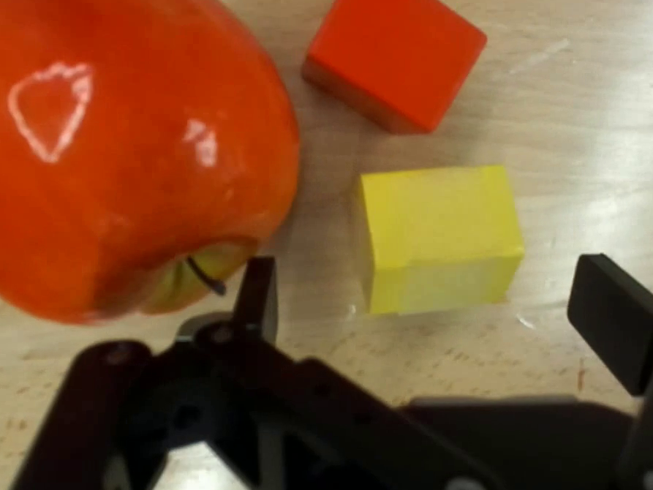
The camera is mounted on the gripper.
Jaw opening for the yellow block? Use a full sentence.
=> The breadth of the yellow block is about 41 mm.
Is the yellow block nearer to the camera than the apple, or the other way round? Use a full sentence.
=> Comparing how far the apple and the yellow block are from the camera, the nearer is the apple.
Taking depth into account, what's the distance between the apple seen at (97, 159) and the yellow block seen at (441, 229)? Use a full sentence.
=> A straight line from the apple to the yellow block would be 82 mm long.
